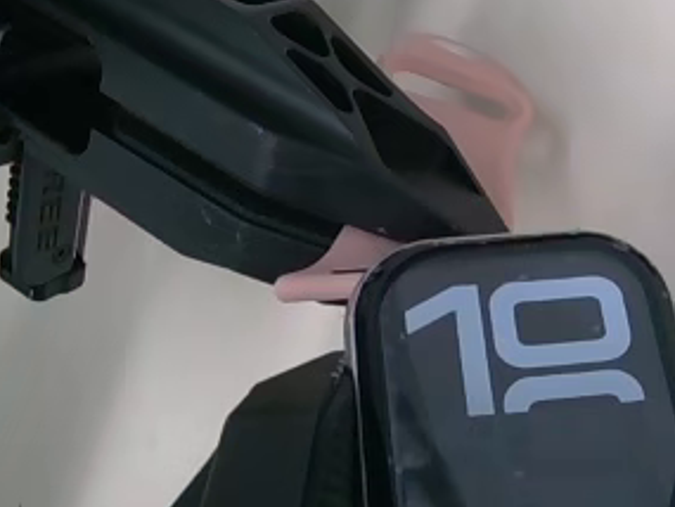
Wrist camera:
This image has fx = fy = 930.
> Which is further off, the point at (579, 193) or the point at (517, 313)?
The point at (579, 193).
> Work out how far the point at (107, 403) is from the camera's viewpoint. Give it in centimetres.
25.2 cm.
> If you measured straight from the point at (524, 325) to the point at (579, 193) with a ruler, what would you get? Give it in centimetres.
8.1 cm.
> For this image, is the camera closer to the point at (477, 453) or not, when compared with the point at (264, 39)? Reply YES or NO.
YES.
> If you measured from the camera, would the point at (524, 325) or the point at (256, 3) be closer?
The point at (524, 325).
